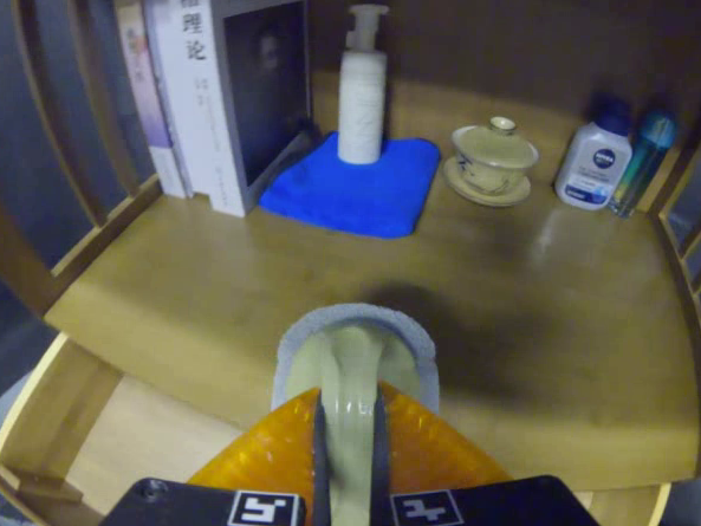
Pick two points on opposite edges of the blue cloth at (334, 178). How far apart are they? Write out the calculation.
Real size ≈ 13.3 cm
Opposite edges: (282, 171), (427, 192)
Size in the image = √((427 − 282)² + (192 − 171)²) = 147 px
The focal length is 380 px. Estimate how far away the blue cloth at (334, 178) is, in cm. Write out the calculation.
Depth = focal length × real size / size in the image = 380 × 13.3 / 147 = 34.4 cm
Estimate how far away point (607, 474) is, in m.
0.152
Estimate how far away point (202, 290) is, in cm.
26.9
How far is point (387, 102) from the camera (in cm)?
38.3
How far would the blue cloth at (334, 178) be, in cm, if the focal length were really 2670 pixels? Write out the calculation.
Depth = focal length × real size / size in the image = 2670 × 13.3 / 147 = 241.6 cm
